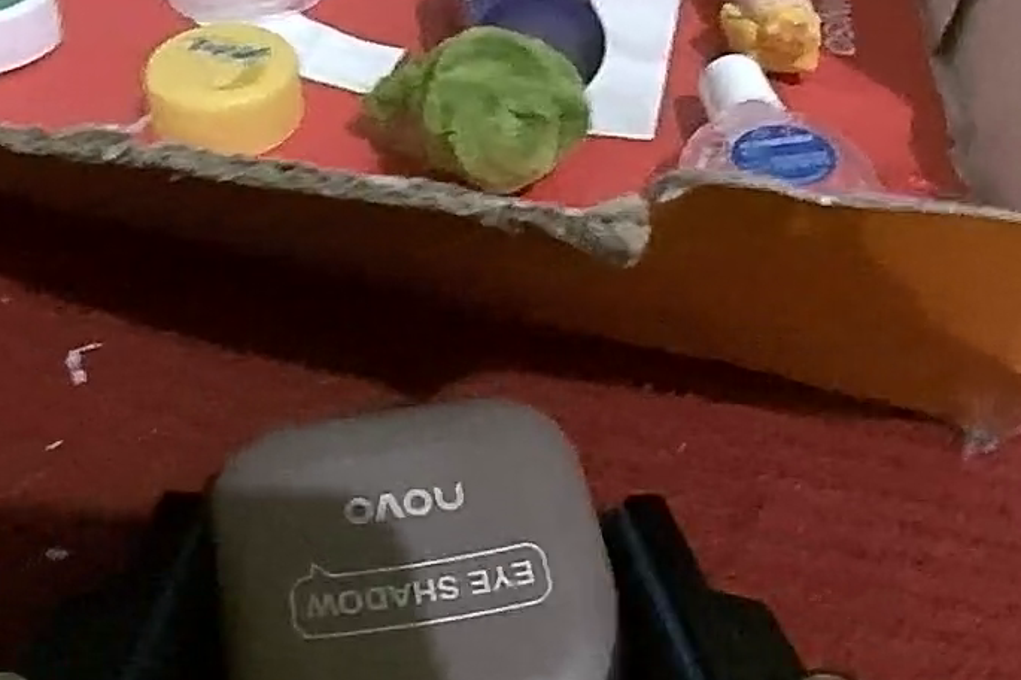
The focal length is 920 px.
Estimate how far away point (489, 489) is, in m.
0.11
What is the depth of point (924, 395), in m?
0.13
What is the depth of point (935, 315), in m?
0.10
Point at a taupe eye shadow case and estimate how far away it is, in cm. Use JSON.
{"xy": [413, 591], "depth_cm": 10.0}
